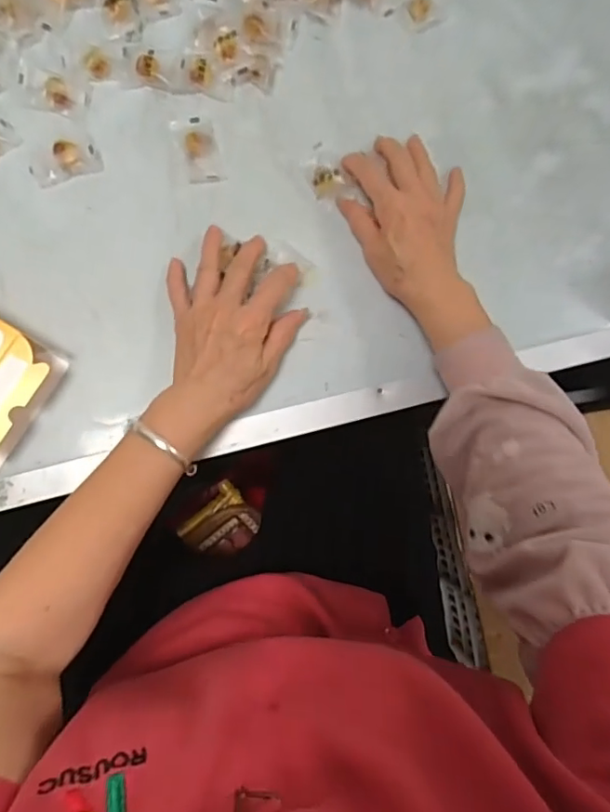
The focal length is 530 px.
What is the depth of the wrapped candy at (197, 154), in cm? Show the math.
Edges: (188, 118), (206, 182)
True span ≈ 5.6 cm
Span in pixels = √((206 − 188)² + (182 − 118)²) = 66 px
Distance from the camera = focal length × true span / span in pixels = 530 × 5.6 / 66 = 45.0 cm
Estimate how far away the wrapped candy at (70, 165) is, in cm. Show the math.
Edges: (29, 170), (97, 149)
True span ≈ 5.9 cm
Span in pixels = √((97 − 29)² + (170 − 149)²) = 71 px
Distance from the camera = focal length × true span / span in pixels = 530 × 5.9 / 71 = 44.0 cm
